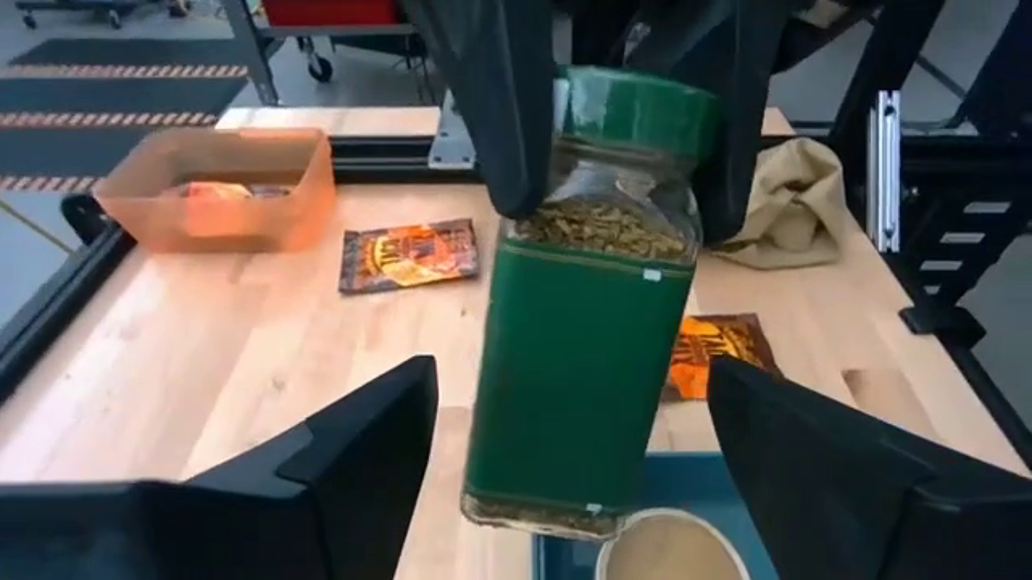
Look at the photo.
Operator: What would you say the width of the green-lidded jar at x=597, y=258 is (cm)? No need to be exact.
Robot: approx. 4 cm
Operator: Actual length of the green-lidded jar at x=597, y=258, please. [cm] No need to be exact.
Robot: approx. 10 cm
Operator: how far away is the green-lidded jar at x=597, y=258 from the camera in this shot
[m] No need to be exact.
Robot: approx. 0.10 m
